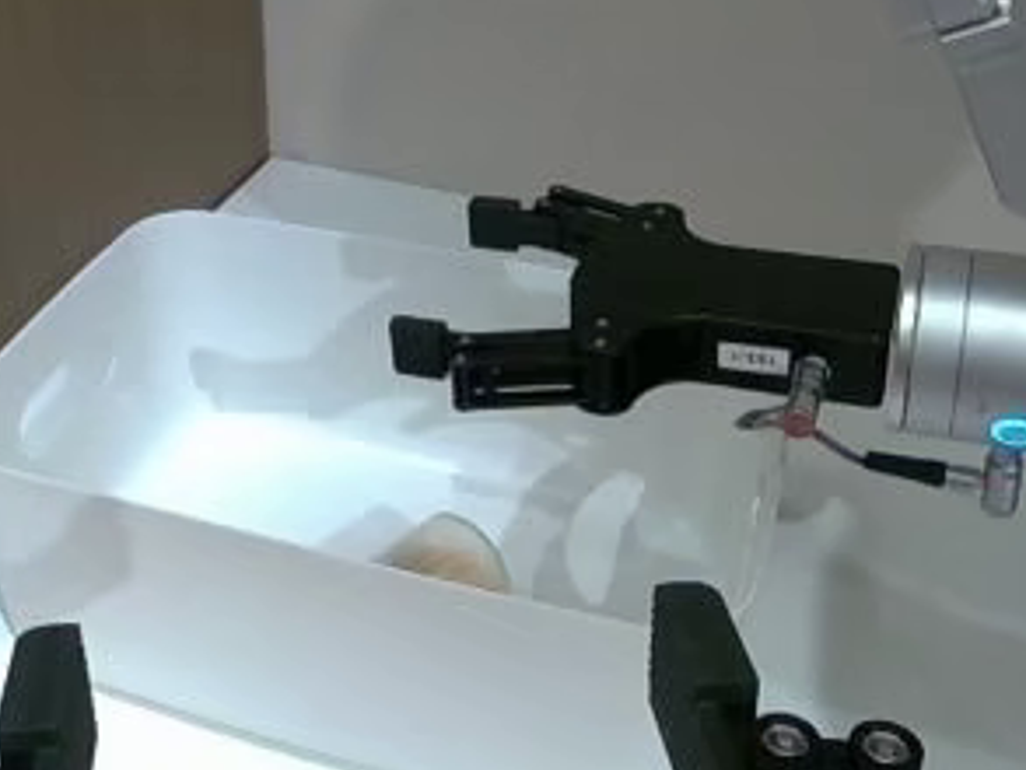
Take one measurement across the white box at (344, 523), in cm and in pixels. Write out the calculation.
Physical span ≈ 21.8 cm
Opposite edges: (282, 743), (422, 251)
Span in the image = sqrt((422 - 282)^2 + (743 - 251)^2) = 512 px
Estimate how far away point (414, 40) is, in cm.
87.7
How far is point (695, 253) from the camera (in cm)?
44.4
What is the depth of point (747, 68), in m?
0.788
